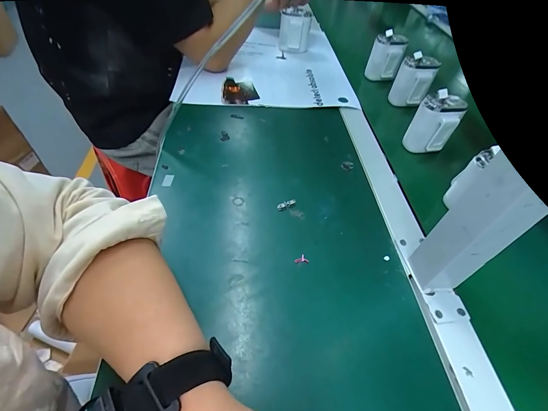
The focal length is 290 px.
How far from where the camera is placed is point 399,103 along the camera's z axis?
1.822 ft

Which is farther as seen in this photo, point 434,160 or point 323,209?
point 434,160

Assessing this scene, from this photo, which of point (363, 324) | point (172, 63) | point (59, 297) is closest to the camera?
point (59, 297)

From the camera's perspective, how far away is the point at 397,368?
0.253 metres

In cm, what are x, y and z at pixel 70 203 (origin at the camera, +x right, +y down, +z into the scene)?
(-17.3, -0.1, 24.5)

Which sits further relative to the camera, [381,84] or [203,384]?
[381,84]

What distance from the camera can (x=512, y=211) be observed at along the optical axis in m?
0.208

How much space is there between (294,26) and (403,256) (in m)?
0.552

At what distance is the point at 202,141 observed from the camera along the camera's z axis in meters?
0.428

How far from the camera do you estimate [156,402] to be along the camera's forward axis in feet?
0.525

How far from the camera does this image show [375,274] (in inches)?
12.30

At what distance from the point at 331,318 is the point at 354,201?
16.2 centimetres

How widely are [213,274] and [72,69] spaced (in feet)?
1.775

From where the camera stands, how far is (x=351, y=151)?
0.447m

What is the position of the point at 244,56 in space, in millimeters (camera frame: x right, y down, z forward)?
(-60, -296, 574)

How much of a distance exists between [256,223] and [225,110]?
10.04 inches

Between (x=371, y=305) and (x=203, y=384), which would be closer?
(x=203, y=384)

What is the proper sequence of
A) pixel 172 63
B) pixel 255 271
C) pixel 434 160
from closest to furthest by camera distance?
pixel 255 271
pixel 434 160
pixel 172 63

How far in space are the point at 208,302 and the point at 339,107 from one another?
0.411 metres

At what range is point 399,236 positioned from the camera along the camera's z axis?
347 mm

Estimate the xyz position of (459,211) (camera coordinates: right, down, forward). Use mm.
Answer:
(161, 6, 250)

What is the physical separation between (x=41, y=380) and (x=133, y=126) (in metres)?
0.567

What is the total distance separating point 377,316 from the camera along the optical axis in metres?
0.280
